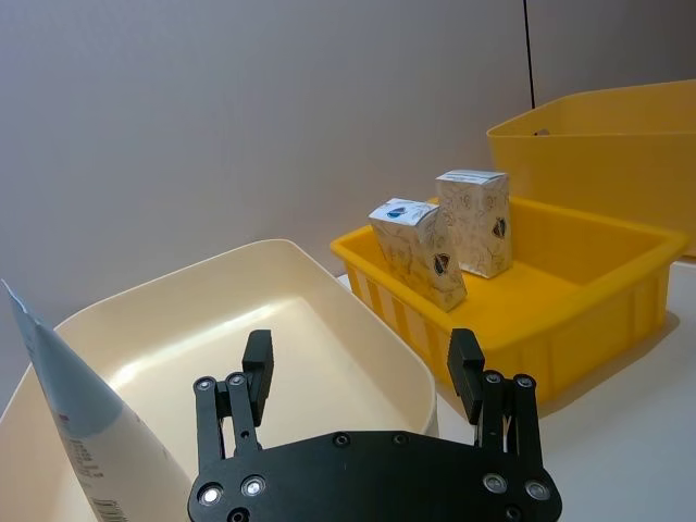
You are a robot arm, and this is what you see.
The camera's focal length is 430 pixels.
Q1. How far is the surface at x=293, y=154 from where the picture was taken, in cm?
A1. 46.3 centimetres

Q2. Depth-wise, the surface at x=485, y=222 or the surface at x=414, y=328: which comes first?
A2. the surface at x=414, y=328

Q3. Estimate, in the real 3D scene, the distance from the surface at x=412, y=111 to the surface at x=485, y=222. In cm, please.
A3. 18.2 centimetres

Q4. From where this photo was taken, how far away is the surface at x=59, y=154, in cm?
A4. 38.0 centimetres

